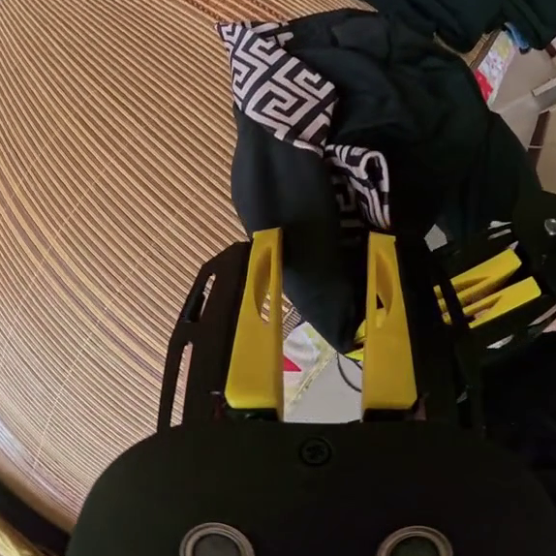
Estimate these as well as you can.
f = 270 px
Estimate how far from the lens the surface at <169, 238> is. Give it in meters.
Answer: About 0.24 meters from the camera.
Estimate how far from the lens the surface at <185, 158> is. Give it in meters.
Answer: About 0.24 meters from the camera.
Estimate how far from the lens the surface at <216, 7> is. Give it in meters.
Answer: About 0.23 meters from the camera.
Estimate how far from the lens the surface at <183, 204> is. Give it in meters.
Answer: About 0.24 meters from the camera.
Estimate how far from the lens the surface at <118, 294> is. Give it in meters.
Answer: About 0.23 meters from the camera.
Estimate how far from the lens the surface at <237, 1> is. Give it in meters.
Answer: About 0.23 meters from the camera.
